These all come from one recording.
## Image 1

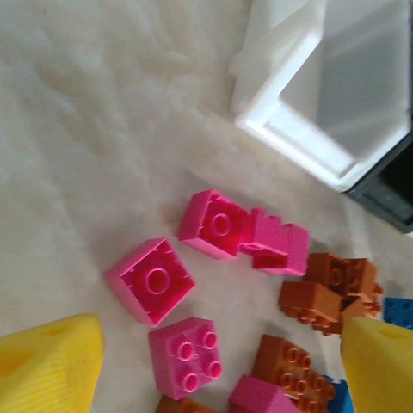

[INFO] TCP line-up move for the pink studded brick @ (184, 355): left by 1.9 centimetres; down by 7.1 centimetres
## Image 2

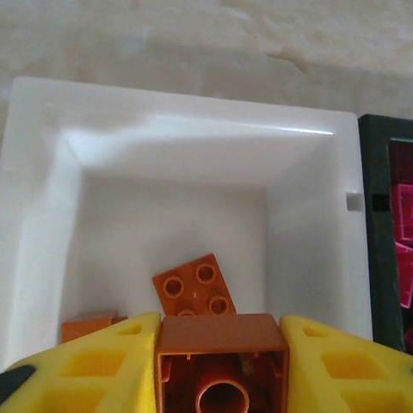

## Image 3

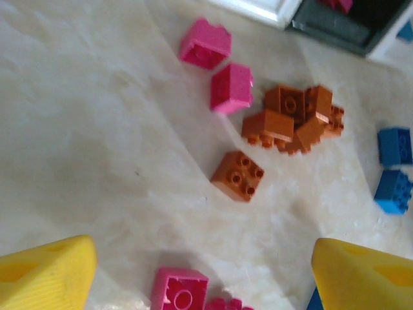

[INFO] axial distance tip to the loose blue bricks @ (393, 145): 21.3 centimetres
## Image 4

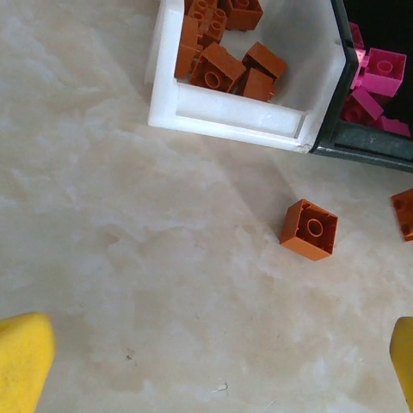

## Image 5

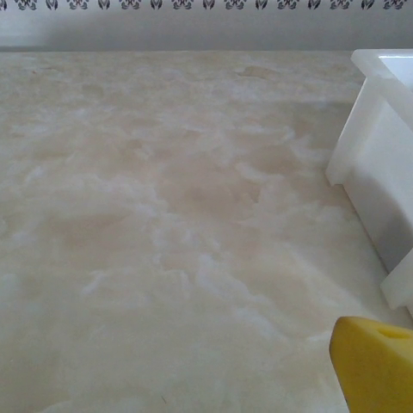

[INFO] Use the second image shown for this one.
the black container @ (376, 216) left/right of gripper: right
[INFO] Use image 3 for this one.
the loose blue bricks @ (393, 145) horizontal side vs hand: right
